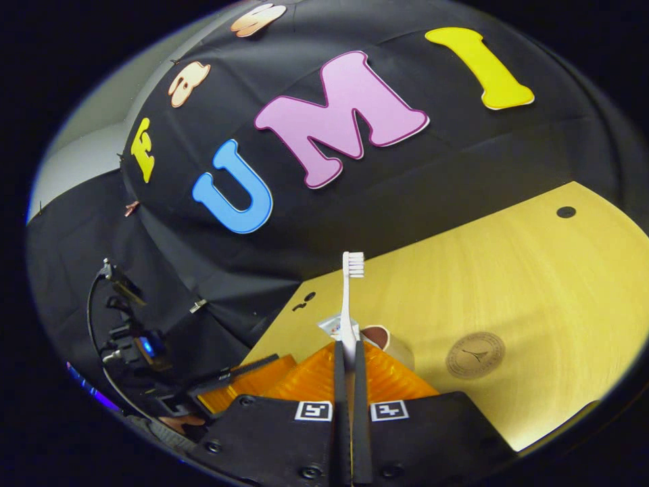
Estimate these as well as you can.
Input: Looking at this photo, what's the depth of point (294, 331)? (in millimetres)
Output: Depth: 654 mm.
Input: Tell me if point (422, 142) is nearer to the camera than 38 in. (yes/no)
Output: Yes.
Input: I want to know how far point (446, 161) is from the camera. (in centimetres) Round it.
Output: It's about 44 cm away.
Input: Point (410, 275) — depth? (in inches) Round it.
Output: The depth is 21 in.
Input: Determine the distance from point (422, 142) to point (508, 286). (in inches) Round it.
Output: Around 16 in.
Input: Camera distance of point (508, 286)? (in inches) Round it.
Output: 11 in or so.
